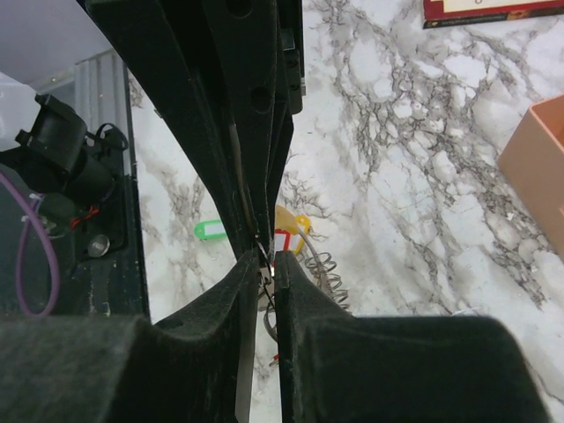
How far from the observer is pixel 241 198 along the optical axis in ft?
0.483

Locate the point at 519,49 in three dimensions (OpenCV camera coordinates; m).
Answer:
(0.292, -0.202, 0.425)

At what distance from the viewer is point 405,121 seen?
16.50 inches

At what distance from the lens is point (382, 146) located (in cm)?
41.1

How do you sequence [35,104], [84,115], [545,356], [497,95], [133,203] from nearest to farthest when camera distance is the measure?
1. [545,356]
2. [35,104]
3. [497,95]
4. [133,203]
5. [84,115]

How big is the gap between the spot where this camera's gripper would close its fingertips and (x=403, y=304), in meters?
0.234

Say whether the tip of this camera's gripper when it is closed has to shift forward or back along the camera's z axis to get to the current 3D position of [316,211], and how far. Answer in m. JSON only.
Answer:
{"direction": "forward", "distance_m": 0.247}

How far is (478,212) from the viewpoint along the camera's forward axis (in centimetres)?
35.5

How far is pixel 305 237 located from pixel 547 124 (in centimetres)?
26.0

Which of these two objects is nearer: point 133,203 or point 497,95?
point 497,95

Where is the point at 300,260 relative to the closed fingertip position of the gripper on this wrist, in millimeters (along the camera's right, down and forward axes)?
(25, 33, 226)

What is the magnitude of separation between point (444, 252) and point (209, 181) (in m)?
0.287

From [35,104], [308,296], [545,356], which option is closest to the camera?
[308,296]

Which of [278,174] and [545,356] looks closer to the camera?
[278,174]

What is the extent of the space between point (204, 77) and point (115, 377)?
10.7 centimetres

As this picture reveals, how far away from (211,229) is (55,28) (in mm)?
458

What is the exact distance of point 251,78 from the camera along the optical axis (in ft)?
0.377

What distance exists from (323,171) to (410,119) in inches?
4.84

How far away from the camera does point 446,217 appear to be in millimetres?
361

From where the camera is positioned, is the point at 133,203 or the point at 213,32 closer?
the point at 213,32

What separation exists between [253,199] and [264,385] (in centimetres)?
25.5

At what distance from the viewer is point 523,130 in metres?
0.312

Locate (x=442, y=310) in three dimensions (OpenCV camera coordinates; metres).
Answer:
(0.150, 0.092, 0.326)

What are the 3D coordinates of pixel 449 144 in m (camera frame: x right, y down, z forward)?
(0.190, -0.079, 0.393)

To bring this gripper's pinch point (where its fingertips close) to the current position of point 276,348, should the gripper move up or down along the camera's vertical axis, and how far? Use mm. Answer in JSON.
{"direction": "down", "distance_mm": 117}

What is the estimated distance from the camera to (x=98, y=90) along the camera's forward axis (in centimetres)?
57.4

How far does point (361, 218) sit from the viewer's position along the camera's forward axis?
1.249 ft
